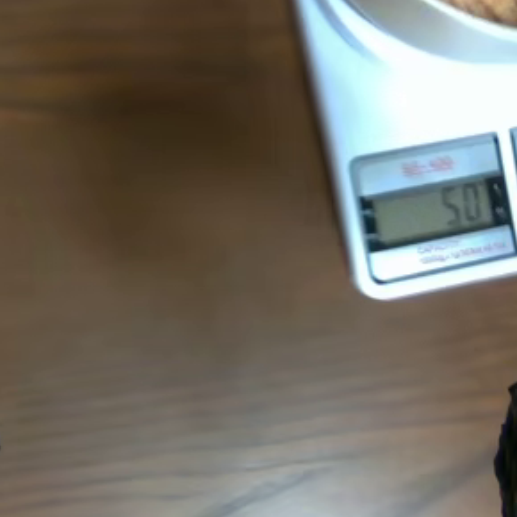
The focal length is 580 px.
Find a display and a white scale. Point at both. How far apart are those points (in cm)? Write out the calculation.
Display: at (443, 213), depth ≈ 25.0 cm
White scale: at (501, 170), depth ≈ 25.2 cm
Offset across the image ≈ 3.2 cm
Depth offset = 25.2 - 25.0 = 0.2 cm
Distance = √(offset across the image² + depth offset²) = √(3.2² + 0.2²) = 3.2 cm
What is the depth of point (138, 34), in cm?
27.2
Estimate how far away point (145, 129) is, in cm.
26.7
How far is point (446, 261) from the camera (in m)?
0.25
